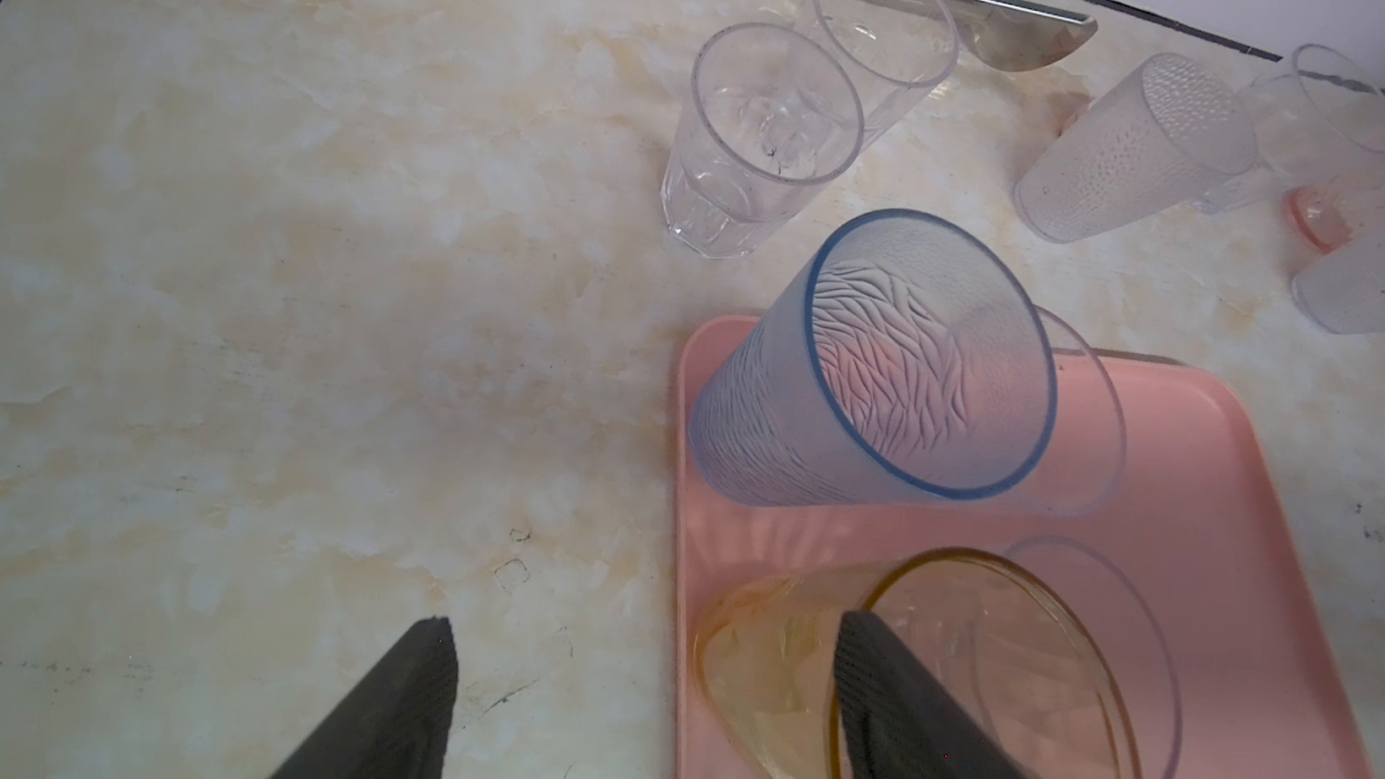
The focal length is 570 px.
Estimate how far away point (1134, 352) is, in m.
0.377
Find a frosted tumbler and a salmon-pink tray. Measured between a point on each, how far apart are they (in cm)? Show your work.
Frosted tumbler: pixel (1158, 143), depth ≈ 30.2 cm
Salmon-pink tray: pixel (1175, 572), depth ≈ 32.3 cm
Difference across the image ≈ 22.5 cm
Depth difference = 32.3 - 30.2 = 2.1 cm
Distance = sqrt(difference across the image^2 + depth difference^2) = sqrt(22.5^2 + 2.1^2) = 22.6 cm
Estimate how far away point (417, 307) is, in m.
0.277
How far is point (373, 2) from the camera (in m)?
0.329
